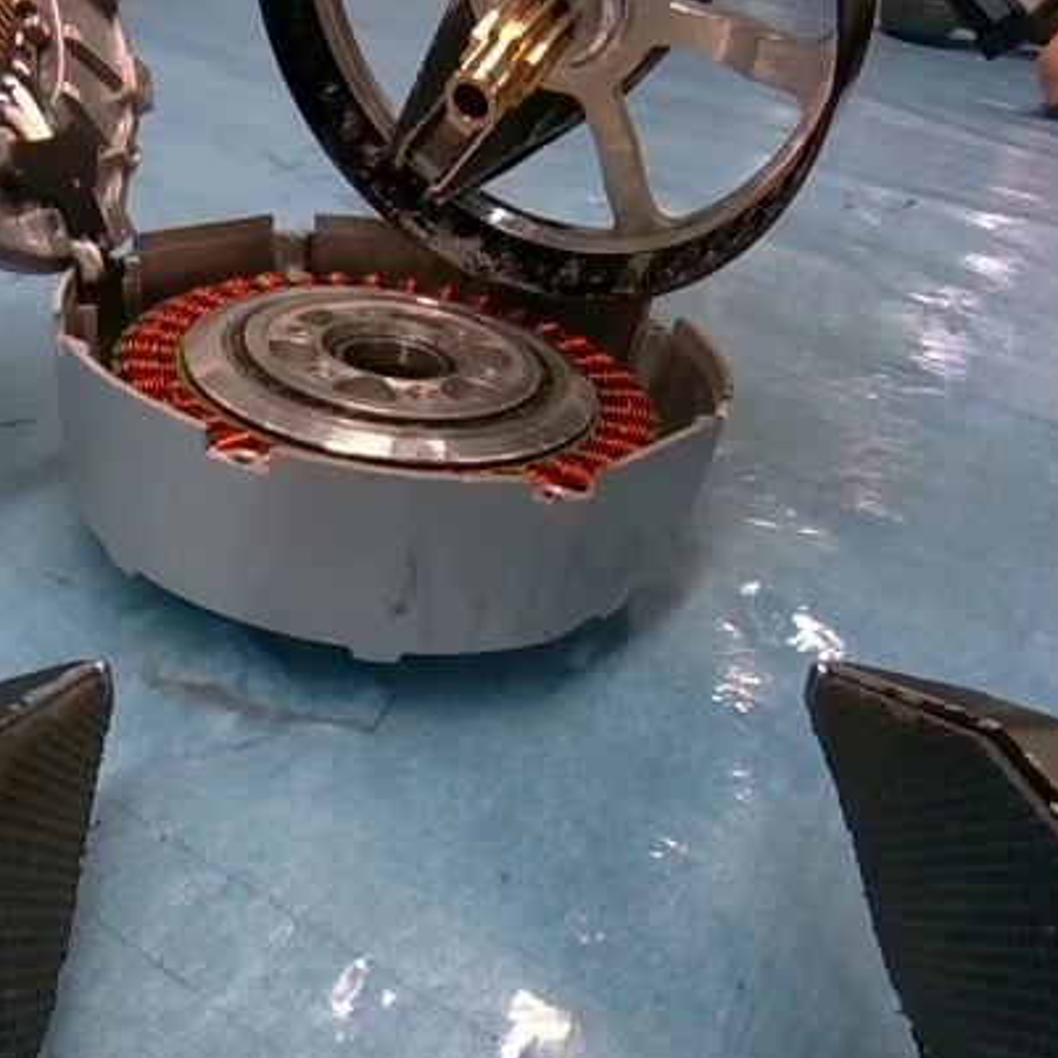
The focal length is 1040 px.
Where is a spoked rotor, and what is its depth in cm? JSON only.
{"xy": [536, 56], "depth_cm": 15.1}
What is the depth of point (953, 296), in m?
0.296
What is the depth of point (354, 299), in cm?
16.3
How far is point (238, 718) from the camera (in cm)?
12.5
